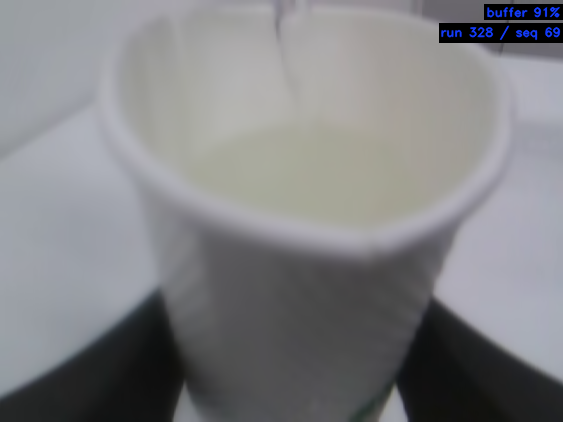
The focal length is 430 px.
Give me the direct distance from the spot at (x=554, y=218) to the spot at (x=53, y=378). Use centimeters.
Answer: 33.6 cm
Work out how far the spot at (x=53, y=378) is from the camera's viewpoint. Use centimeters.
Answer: 7.3 cm
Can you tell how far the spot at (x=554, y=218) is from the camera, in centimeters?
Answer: 31.4 cm
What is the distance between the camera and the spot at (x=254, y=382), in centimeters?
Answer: 8.3 cm
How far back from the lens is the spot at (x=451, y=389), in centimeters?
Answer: 8.0 cm
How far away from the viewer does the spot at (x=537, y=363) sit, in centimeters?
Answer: 23.1 cm
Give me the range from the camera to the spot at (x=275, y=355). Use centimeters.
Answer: 7.6 cm
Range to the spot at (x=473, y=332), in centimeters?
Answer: 9.0 cm
